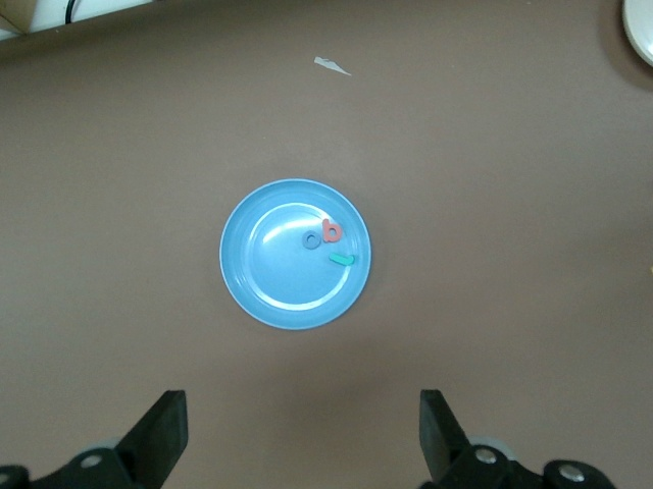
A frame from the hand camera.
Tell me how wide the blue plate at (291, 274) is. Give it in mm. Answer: ~198 millimetres.
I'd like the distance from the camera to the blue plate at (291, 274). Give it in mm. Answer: ~537 millimetres.
